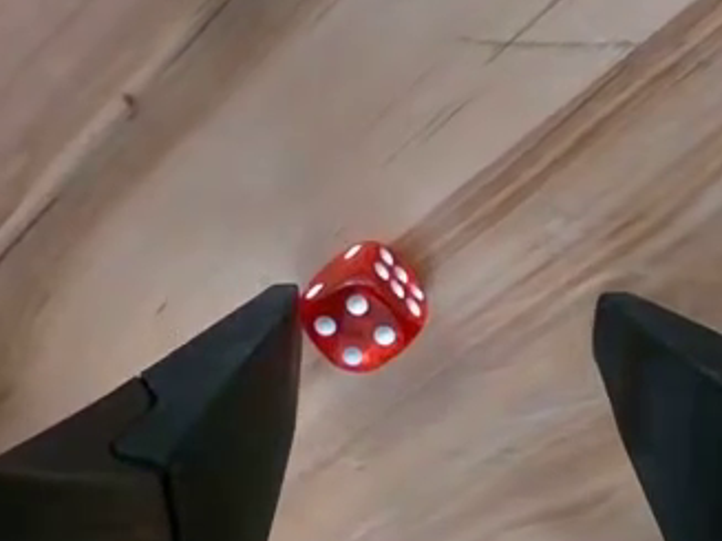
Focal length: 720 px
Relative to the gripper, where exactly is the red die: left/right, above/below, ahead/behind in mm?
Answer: left by 13mm, then up by 5mm, then back by 6mm
